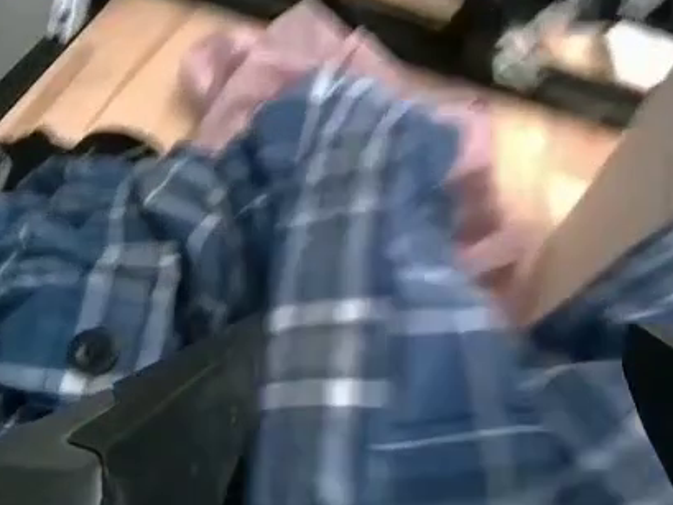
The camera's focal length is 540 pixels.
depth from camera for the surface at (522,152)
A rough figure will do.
Approx. 52cm.
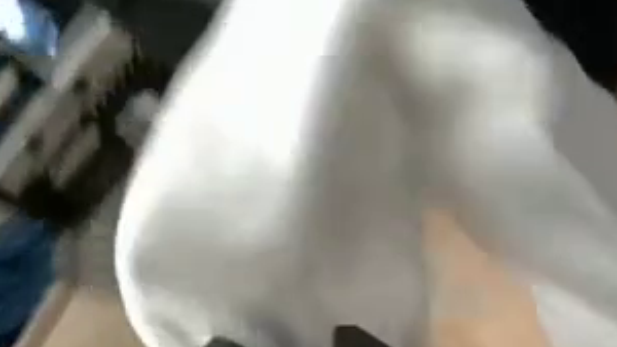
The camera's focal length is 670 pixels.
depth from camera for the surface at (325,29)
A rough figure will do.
Approx. 12cm.
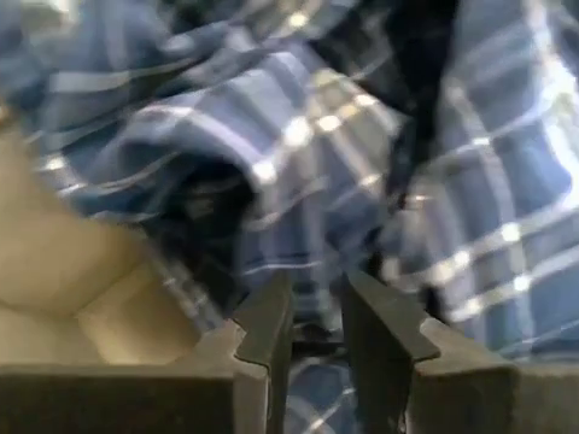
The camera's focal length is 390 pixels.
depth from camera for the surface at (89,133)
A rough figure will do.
Approx. 12cm.
